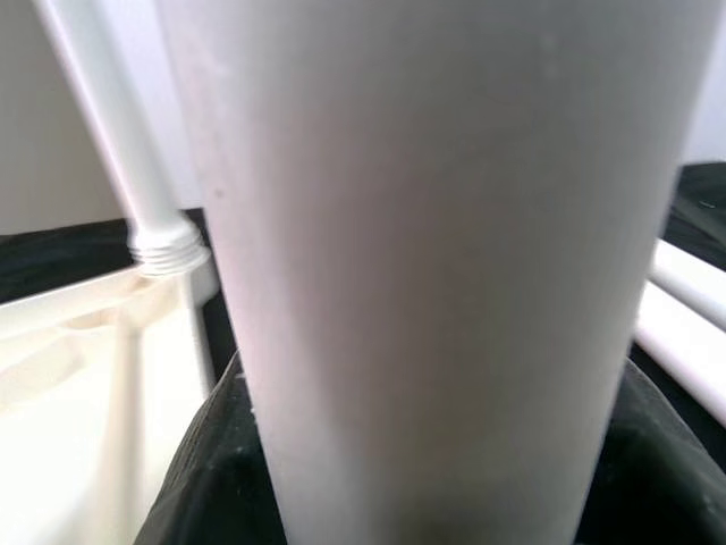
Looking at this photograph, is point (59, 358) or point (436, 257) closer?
point (436, 257)

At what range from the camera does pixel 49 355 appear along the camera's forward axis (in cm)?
29.2

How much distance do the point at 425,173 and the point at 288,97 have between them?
0.015 m

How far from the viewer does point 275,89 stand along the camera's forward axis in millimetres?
45

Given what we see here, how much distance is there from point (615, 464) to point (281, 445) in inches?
1.74

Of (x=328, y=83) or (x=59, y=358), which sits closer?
(x=328, y=83)

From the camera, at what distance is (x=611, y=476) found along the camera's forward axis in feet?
0.200

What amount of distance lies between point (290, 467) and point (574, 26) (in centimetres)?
5.7

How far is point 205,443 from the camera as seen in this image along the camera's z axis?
60 mm

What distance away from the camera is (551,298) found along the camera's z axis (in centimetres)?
5.1

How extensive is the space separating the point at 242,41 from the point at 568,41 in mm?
31

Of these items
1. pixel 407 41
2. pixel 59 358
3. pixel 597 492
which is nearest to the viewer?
pixel 407 41

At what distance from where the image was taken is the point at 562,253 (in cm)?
5.0

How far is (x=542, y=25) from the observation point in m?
0.041

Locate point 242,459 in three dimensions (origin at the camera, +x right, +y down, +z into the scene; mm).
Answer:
(-16, 25, 58)

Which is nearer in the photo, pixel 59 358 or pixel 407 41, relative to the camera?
pixel 407 41

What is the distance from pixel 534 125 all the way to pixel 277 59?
25mm

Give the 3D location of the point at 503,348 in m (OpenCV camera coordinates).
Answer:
(0.016, 0.009, 0.052)

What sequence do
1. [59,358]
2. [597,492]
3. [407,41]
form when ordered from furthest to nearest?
[59,358]
[597,492]
[407,41]

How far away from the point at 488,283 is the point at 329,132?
23 millimetres

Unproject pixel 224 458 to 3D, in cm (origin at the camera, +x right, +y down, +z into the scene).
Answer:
(-1.8, 2.5, 5.8)

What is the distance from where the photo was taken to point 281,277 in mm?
53

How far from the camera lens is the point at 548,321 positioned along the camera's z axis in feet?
0.172
